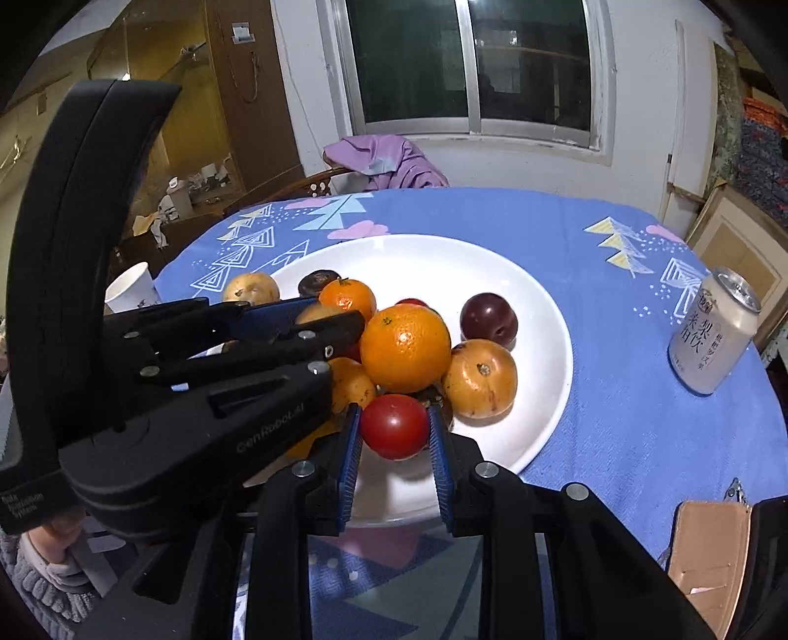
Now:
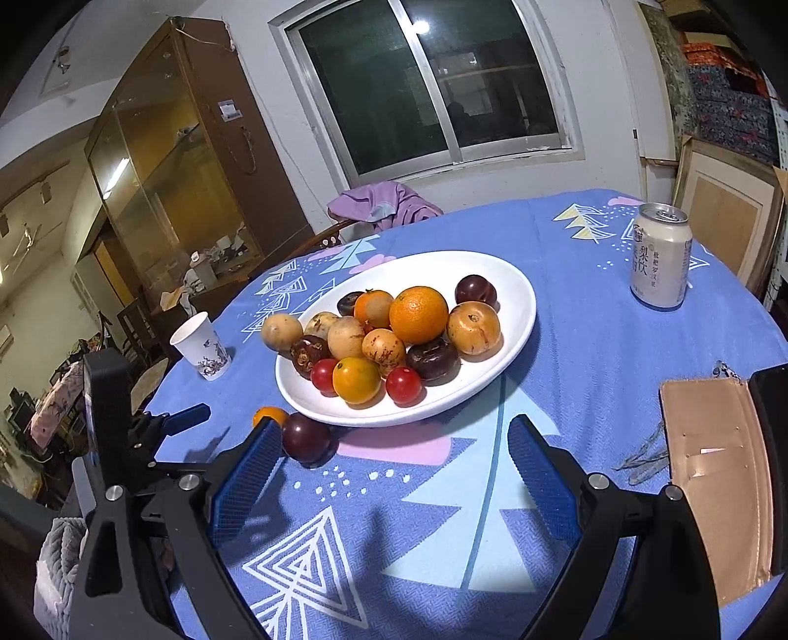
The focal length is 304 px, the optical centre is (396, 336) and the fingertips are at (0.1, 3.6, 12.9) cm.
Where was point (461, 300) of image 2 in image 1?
[470, 332]
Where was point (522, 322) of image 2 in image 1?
[549, 387]
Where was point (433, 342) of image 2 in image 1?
[421, 395]
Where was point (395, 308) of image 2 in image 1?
[377, 332]
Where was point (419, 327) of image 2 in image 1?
[407, 373]
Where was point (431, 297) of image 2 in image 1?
[430, 327]
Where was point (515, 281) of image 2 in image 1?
[544, 313]
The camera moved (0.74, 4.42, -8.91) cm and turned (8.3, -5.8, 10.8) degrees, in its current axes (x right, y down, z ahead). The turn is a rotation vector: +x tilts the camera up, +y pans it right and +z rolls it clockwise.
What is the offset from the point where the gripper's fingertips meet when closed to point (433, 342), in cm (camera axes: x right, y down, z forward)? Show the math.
Same point in image 1: (421, 395)
Lens distortion: small
Without the rotation = (421, 395) rotated by (-8.3, 5.8, -10.8) degrees = (469, 434)
Disparity in y = 434 - 342 = 92 px
Pixels from centre = 434 - 336 = 98 px
Depth = (focal length * move down - pixels from centre * move ahead) / disparity = (304 * 4.42 - 98 * (-8.91)) / 92 = (1343.68 - (-873.18)) / 92 = 2216.86 / 92 = 24.1 cm
Right of the camera = (x - centre x) * depth / focal length = (433 - 396) * 24.1 / 304 = 2.9 cm
Down from the camera = (y - centre y) * depth / focal length = (342 - 336) * 24.1 / 304 = 0.5 cm
Offset = (right, down, depth) - fingertips = (2.9, 0.5, 24.1) - (0.1, 3.6, 12.9) = (2.8, -3.1, 11.2) cm
Between the fingers? no
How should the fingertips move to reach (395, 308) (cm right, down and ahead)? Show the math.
Same point in image 1: (377, 332)
Lens distortion: small
Without the rotation = (377, 332) rotated by (-8.3, 5.8, -10.8) degrees = (411, 377)
Disparity in y = 377 - 308 = 69 px
Pixels from centre = 377 - 336 = 41 px
Depth = (focal length * move down - pixels from centre * move ahead) / disparity = (304 * 4.42 - 41 * (-8.91)) / 69 = (1343.68 - (-365.31)) / 69 = 1708.99 / 69 = 24.8 cm
Right of the camera = (x - centre x) * depth / focal length = (395 - 396) * 24.8 / 304 = -0.1 cm
Down from the camera = (y - centre y) * depth / focal length = (308 - 336) * 24.8 / 304 = -2.3 cm
Offset = (right, down, depth) - fingertips = (-0.1, -2.3, 24.8) - (0.1, 3.6, 12.9) = (-0.2, -5.9, 11.9) cm
Between the fingers? no
